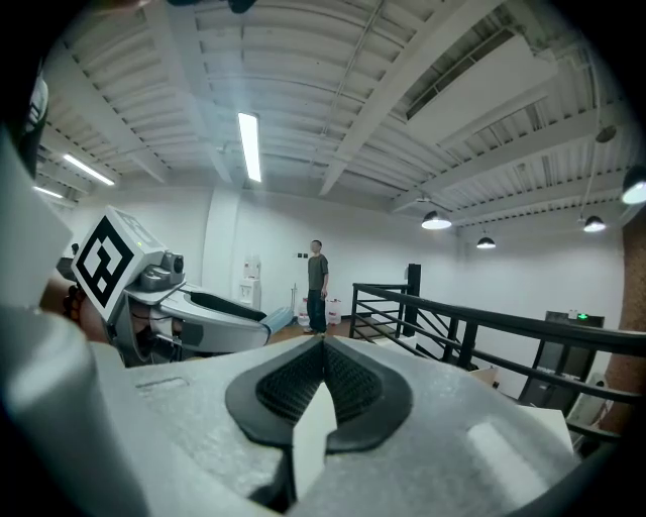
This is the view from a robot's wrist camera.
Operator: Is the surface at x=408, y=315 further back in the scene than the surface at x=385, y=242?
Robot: No
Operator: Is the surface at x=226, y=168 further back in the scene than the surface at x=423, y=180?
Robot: No
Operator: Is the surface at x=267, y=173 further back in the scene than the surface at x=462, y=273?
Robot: No
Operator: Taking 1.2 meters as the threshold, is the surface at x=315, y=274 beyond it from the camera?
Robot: Yes
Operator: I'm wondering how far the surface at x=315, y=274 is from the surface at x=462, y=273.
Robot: 5.94 meters
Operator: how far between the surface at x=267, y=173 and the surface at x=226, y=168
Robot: 0.91 meters
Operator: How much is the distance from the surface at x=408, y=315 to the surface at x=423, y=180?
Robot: 2.77 meters
